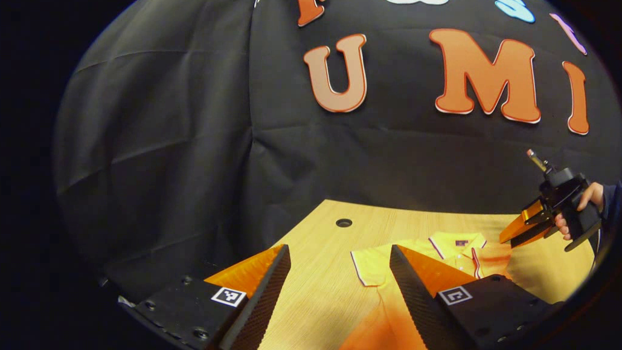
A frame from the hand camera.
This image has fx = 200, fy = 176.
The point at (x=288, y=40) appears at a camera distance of 62 centimeters.
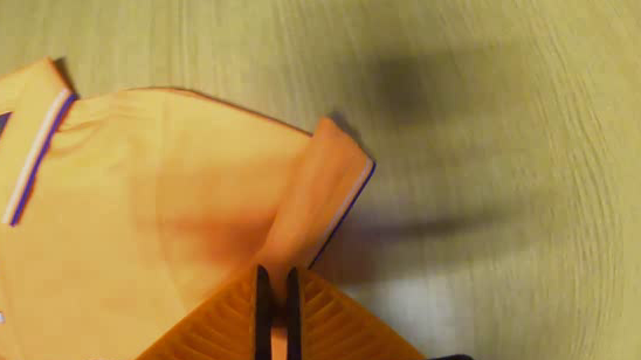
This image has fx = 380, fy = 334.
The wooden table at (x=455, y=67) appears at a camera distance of 17 centimeters.
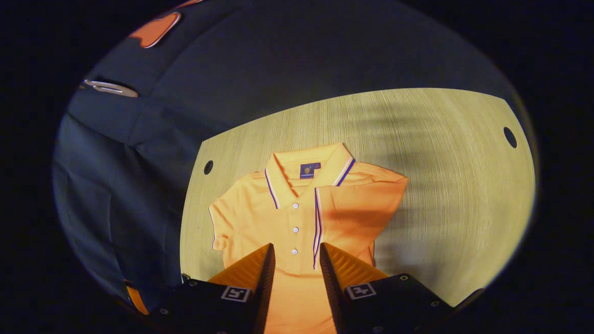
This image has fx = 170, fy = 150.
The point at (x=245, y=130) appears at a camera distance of 45 centimeters.
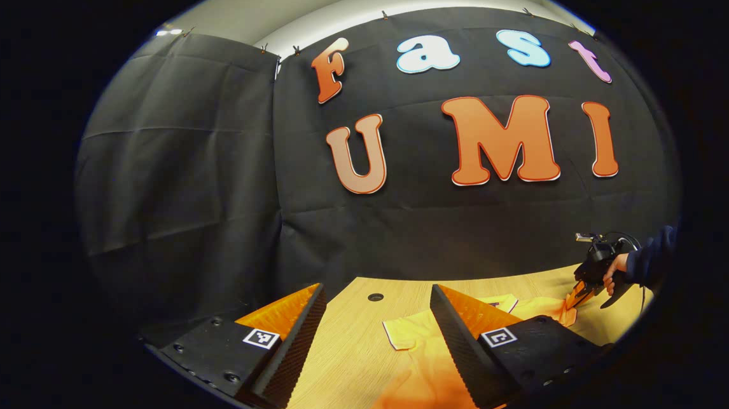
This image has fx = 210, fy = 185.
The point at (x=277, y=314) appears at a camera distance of 10 centimeters.
